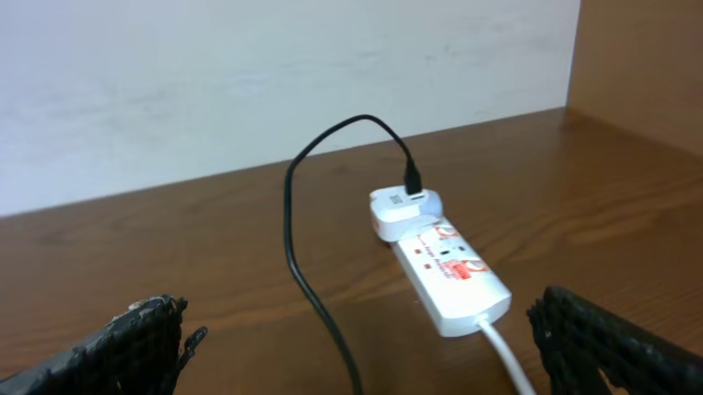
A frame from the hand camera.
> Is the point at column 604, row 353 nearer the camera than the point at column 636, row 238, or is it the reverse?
The point at column 604, row 353.
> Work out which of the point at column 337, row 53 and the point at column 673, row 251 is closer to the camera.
The point at column 673, row 251.
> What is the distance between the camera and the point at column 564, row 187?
Approximately 43.8 centimetres.
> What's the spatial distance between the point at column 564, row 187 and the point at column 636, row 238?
Approximately 10.9 centimetres.
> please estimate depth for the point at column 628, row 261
Approximately 31.8 centimetres.
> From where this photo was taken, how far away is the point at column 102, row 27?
Approximately 47.7 centimetres.
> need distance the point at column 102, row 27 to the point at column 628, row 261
Approximately 67.0 centimetres.
